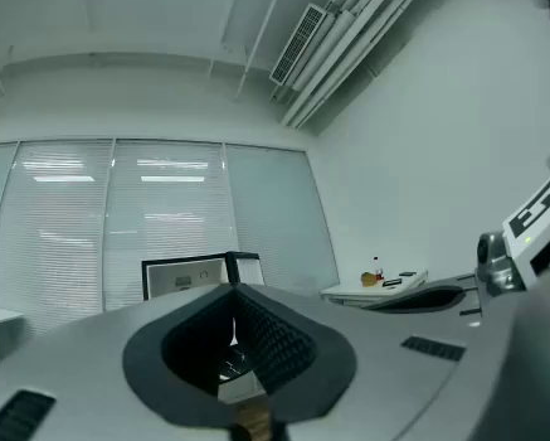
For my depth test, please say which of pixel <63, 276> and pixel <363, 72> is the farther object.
I'd go with pixel <363, 72>.

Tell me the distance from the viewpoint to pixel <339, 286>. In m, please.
Around 1.96 meters.

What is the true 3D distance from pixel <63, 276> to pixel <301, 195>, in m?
Close to 2.36 meters.

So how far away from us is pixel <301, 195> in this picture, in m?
Pixel <301, 195> sits about 2.14 meters away.

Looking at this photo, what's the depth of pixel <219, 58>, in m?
It's about 1.66 meters away.

